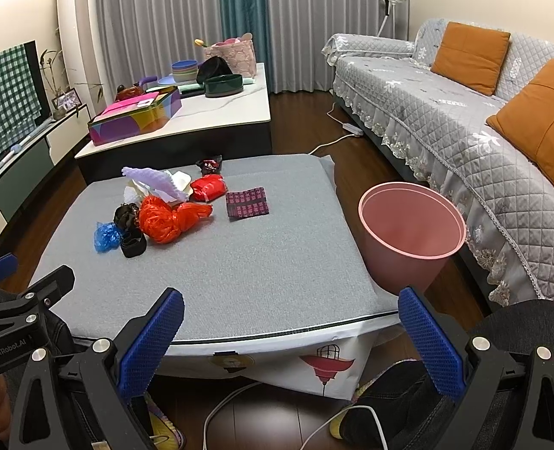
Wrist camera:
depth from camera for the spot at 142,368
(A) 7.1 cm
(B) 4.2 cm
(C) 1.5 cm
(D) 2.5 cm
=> A
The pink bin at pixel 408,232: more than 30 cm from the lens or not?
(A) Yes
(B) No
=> A
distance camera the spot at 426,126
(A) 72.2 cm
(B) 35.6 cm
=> A
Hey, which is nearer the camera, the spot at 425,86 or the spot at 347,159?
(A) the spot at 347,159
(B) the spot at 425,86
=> B
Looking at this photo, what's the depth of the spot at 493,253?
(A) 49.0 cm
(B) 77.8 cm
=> A
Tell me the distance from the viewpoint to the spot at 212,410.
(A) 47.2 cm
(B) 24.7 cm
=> A
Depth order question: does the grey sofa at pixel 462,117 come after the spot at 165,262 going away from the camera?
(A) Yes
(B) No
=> A
